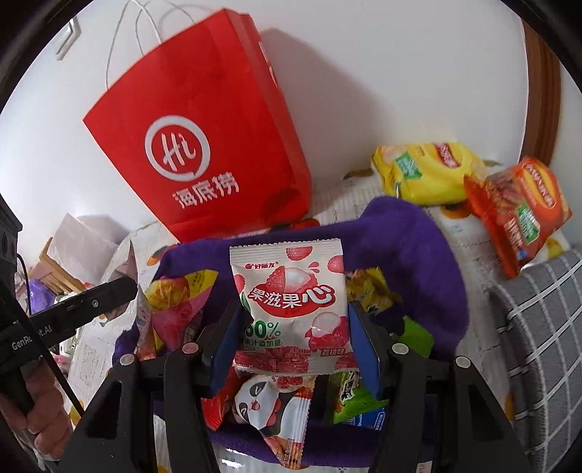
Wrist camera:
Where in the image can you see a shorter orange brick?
not found
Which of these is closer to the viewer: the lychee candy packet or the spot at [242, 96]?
lychee candy packet
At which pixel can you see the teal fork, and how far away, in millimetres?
not in frame
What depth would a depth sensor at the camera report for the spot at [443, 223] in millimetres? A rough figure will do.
225
